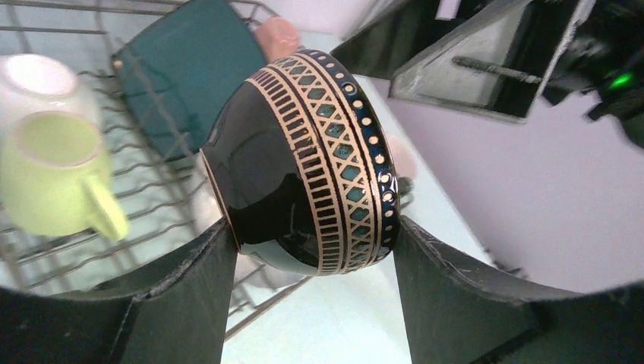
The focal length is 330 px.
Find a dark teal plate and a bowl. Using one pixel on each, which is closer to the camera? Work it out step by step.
Dark teal plate: at (195, 51), depth ~ 41.1 cm
Bowl: at (296, 155), depth ~ 11.8 cm
Comparison: 11.8 < 41.1
Answer: bowl
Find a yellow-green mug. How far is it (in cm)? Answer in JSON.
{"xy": [59, 200], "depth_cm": 27.0}
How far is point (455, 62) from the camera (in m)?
0.160
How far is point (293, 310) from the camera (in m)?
0.414
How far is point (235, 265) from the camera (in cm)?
12.1
